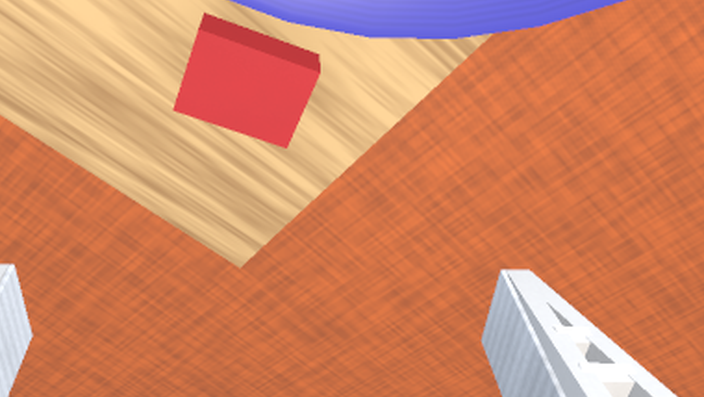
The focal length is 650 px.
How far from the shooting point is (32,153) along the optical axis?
0.705ft

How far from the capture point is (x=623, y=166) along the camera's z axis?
0.236 m

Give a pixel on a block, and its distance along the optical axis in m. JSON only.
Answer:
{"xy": [247, 80], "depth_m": 0.190}

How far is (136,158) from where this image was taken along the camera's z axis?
21.9 centimetres

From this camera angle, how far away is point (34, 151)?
215 millimetres

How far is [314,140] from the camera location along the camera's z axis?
0.220m

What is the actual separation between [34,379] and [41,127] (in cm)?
13.6

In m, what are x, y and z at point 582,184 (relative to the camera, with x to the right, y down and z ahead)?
(0.080, -0.005, 0.239)

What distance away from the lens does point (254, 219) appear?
0.780 ft

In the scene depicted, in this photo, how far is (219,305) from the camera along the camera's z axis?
26.2 cm

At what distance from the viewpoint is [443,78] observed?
8.30 inches

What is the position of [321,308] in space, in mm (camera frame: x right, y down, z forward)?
(-13, 45, 267)
